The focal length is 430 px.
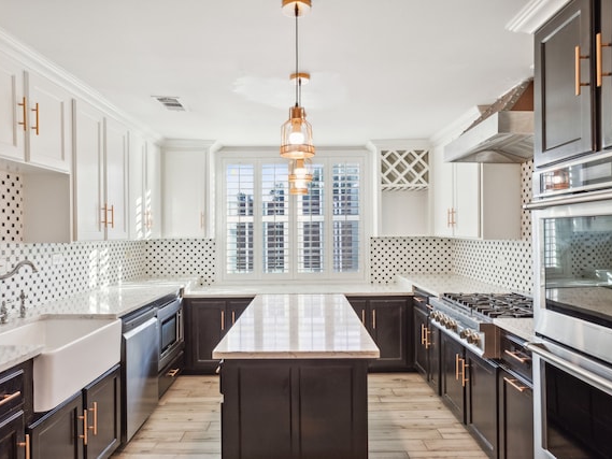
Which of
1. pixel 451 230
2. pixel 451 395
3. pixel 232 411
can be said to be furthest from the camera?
pixel 451 230

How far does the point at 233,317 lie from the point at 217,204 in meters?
1.42

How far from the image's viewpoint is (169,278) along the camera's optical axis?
15.8ft

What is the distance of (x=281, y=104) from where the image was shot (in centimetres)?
338

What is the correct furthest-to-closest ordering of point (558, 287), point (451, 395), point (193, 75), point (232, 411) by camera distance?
point (451, 395) > point (193, 75) > point (232, 411) > point (558, 287)

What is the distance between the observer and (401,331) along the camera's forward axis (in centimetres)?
441

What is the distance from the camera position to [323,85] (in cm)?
297

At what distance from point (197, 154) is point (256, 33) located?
8.78 ft

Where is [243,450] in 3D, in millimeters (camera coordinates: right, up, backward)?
(-317, -1123, -2164)

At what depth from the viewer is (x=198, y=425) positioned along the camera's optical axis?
3.31m

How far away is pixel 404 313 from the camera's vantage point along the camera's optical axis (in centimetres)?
440

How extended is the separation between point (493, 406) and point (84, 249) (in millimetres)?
3348

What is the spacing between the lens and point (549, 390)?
6.37 feet

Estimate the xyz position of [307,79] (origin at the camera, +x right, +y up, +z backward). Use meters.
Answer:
(0.01, 0.98, -2.78)

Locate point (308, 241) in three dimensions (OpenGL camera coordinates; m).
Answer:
(0.02, -0.14, -5.12)

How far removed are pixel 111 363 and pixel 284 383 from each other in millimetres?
1220

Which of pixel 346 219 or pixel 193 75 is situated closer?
pixel 193 75

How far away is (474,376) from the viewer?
289cm

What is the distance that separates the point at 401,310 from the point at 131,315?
262 cm

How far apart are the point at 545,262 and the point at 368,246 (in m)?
3.25

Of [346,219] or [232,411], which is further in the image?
[346,219]

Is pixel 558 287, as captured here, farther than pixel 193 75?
No

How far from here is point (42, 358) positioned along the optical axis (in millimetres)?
1991
